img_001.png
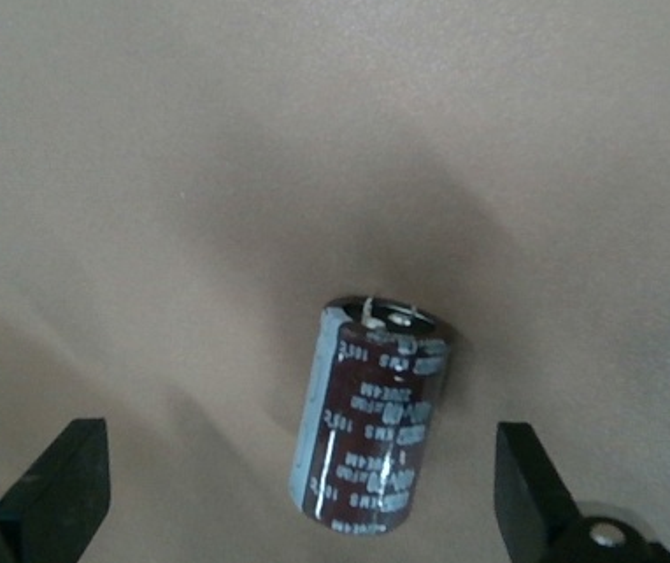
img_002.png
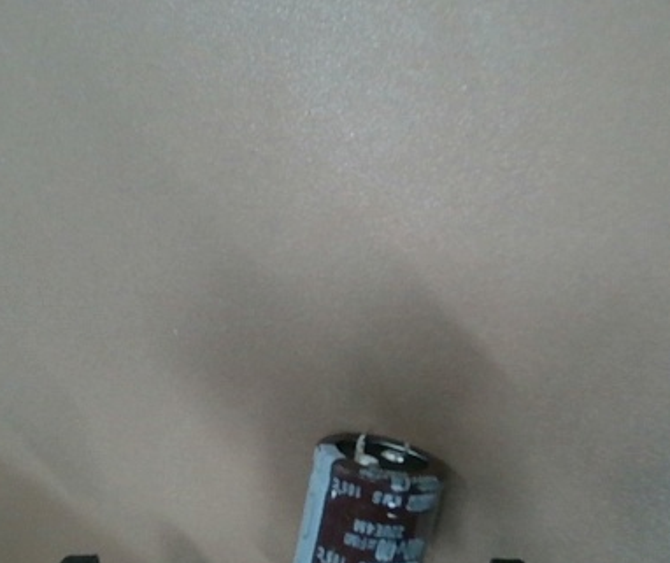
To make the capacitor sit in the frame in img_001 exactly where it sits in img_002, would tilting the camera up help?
yes
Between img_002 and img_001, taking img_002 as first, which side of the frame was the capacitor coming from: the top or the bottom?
the bottom
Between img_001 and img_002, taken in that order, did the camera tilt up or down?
up
